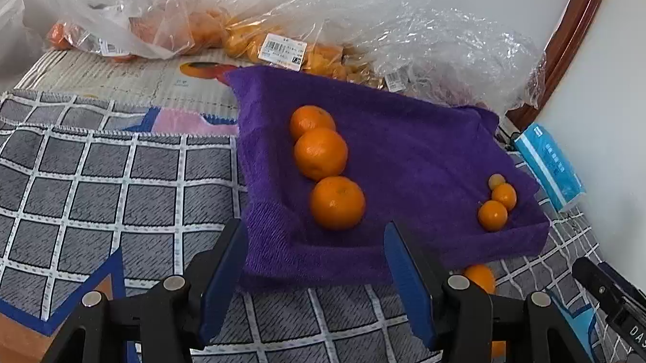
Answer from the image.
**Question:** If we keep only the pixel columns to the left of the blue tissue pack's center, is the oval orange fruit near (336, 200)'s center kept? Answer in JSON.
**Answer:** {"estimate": "yes"}

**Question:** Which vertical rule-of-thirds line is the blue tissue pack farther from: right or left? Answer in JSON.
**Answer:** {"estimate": "left"}

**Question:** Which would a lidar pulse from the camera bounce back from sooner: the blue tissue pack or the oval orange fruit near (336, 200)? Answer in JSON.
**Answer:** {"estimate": "the oval orange fruit"}

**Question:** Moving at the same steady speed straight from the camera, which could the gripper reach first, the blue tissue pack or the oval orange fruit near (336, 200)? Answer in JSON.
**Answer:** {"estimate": "the oval orange fruit"}

